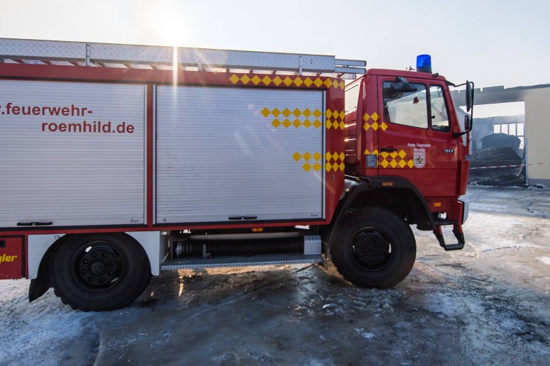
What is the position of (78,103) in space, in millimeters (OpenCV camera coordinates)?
(-2096, -886, 4031)

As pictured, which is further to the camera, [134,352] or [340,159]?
[340,159]

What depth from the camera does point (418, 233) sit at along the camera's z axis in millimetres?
7861

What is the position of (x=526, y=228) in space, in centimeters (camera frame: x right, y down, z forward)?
(587, 102, 800)

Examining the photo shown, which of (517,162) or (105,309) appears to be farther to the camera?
(517,162)

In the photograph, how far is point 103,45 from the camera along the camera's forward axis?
4070 millimetres

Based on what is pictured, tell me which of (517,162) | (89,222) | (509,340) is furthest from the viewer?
(517,162)

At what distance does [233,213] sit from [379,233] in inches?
73.4

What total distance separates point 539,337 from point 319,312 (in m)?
2.17

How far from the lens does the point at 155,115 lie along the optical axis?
413 cm

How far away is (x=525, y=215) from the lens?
9489 millimetres

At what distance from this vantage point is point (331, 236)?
4.55 meters

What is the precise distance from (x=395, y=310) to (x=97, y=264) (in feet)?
11.1

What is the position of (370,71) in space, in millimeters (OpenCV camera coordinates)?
(1277, -1492, 4572)

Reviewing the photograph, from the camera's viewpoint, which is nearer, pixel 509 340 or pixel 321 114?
pixel 509 340

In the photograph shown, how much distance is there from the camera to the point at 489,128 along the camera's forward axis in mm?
39338

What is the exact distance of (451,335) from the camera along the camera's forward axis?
11.6ft

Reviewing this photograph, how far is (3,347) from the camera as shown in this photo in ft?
12.1

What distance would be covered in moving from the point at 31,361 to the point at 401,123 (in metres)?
4.56

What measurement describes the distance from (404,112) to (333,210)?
1617mm

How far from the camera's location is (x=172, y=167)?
4195 millimetres

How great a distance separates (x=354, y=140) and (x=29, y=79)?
3.79m

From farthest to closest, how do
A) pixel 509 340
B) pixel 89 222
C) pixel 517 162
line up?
pixel 517 162, pixel 89 222, pixel 509 340
